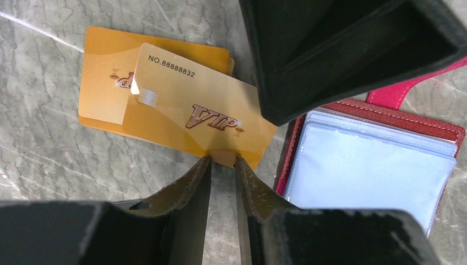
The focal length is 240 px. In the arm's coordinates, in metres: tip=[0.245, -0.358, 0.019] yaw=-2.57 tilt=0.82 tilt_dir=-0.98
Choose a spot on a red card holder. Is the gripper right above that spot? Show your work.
Red card holder: pixel (369, 176)
Where the gripper would land: (223, 161)
Offset right in the image ≈ 0.090 m
Offset up in the image ≈ -0.008 m
Image right, in the arm's axes = (cos(yaw), sin(yaw)) = (cos(-2.57), sin(-2.57)) = (-0.841, -0.541)
Image up, in the arm's axes = (-sin(yaw), cos(yaw)) = (0.541, -0.841)
Move = offset right * image right + offset up * image up = 0.090 * (-0.841, -0.541) + (-0.008) * (0.541, -0.841) = (-0.080, -0.042) m
Goal = tip + move = (0.245, -0.358) + (-0.080, -0.042) = (0.165, -0.400) m
Distance to move = sqrt((-0.080)^2 + (-0.042)^2) = 0.090 m
Lined up (within 0.02 m)? 0.090 >= 0.02, so no
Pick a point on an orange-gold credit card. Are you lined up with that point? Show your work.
Orange-gold credit card: pixel (187, 110)
Where the gripper would land: (223, 161)
Offset right in the image ≈ -0.019 m
Offset up in the image ≈ 0.031 m
Image right, in the arm's axes = (cos(yaw), sin(yaw)) = (cos(-2.57), sin(-2.57)) = (-0.841, -0.541)
Image up, in the arm's axes = (-sin(yaw), cos(yaw)) = (0.541, -0.841)
Move = offset right * image right + offset up * image up = -0.019 * (-0.841, -0.541) + 0.031 * (0.541, -0.841) = (0.033, -0.016) m
Goal = tip + move = (0.245, -0.358) + (0.033, -0.016) = (0.278, -0.374) m
Distance to move = sqrt(0.033^2 + (-0.016)^2) = 0.037 m
Lined up (within 0.02 m)? 0.037 >= 0.02, so no
